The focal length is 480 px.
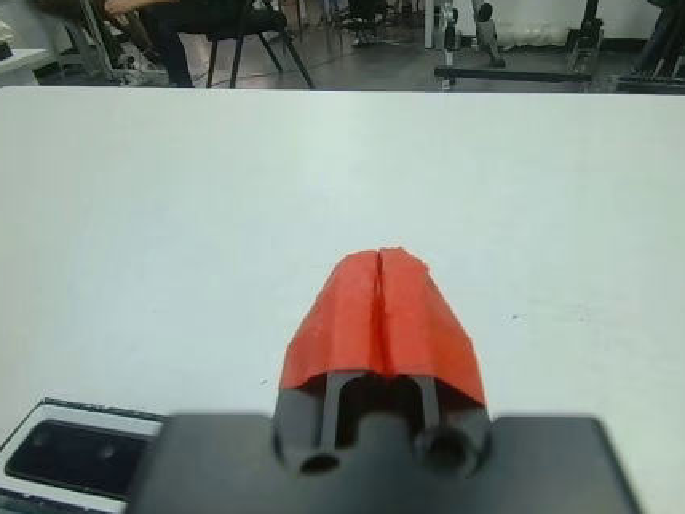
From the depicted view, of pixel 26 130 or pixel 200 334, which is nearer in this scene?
pixel 200 334

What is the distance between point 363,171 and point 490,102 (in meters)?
0.22

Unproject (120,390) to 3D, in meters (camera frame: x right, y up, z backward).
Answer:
(-0.125, -0.075, -0.271)

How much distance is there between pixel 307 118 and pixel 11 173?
32.7 cm

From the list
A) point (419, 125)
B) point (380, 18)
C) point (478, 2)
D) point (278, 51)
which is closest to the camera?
point (419, 125)

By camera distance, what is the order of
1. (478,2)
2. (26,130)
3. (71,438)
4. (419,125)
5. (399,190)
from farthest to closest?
(478,2) → (26,130) → (419,125) → (399,190) → (71,438)

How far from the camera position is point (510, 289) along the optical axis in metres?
0.30

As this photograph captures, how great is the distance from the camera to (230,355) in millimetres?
283

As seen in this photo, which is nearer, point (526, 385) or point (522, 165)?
point (526, 385)

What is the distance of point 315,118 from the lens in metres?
0.59

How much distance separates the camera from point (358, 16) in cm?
418.0

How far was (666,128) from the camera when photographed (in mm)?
466

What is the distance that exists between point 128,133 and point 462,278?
47.8 centimetres

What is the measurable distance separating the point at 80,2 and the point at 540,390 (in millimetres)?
3871

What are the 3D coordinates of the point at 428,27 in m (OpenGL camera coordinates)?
(0.650, 1.700, -3.695)

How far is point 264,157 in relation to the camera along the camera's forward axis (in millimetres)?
515

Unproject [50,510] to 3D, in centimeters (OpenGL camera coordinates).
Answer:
(-12.3, -10.6, -19.8)

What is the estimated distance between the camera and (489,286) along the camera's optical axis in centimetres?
30.5

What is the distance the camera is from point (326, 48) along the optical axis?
3845 mm

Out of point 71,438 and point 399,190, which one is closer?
point 71,438

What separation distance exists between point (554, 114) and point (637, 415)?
398mm

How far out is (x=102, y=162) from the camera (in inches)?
21.50

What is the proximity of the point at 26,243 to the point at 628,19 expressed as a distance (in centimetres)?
330.6
